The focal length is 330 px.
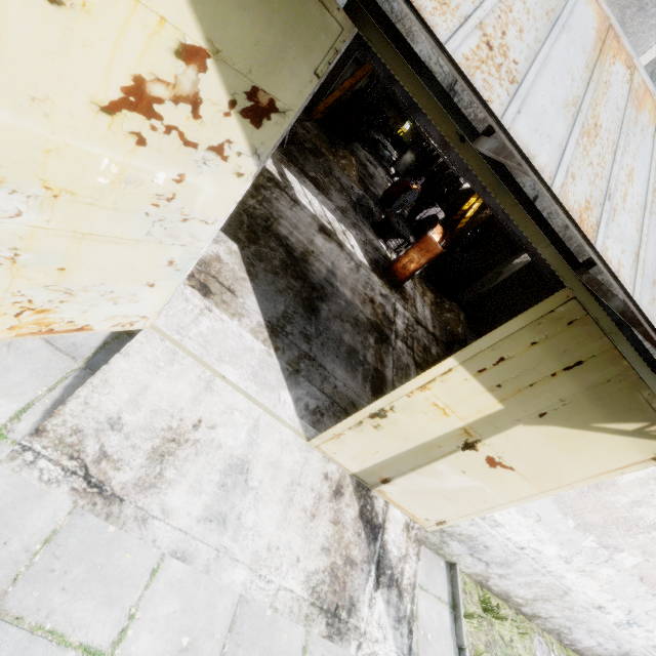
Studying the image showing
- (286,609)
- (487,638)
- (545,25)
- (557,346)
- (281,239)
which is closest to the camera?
(545,25)

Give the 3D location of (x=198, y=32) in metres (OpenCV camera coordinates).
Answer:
(-0.74, -1.70, 1.88)

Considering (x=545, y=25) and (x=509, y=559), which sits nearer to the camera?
(x=545, y=25)

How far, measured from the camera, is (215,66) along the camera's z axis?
2076 mm

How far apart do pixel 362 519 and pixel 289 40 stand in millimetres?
5687

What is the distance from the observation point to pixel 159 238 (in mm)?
3059

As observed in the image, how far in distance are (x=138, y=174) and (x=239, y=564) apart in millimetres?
4112

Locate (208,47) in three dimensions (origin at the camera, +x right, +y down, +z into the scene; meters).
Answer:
(-0.72, -1.69, 1.97)

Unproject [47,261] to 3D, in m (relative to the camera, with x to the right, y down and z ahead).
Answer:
(-2.28, -0.54, 2.67)

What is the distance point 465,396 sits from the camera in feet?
13.0

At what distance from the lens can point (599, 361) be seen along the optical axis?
340cm

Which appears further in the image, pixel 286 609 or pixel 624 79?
pixel 286 609

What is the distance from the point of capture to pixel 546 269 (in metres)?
3.42

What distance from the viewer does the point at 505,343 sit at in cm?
348

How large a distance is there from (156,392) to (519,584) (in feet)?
24.1

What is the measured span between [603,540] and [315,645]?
178 inches

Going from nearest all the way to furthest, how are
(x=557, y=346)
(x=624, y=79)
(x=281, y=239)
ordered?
(x=624, y=79) < (x=557, y=346) < (x=281, y=239)

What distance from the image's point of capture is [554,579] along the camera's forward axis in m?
5.88

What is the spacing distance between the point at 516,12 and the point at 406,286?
1204 centimetres

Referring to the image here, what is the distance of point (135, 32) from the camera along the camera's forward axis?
1.75 m

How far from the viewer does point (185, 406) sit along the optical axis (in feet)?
13.7

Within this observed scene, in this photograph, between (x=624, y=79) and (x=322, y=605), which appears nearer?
(x=624, y=79)

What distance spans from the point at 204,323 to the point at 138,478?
7.33ft
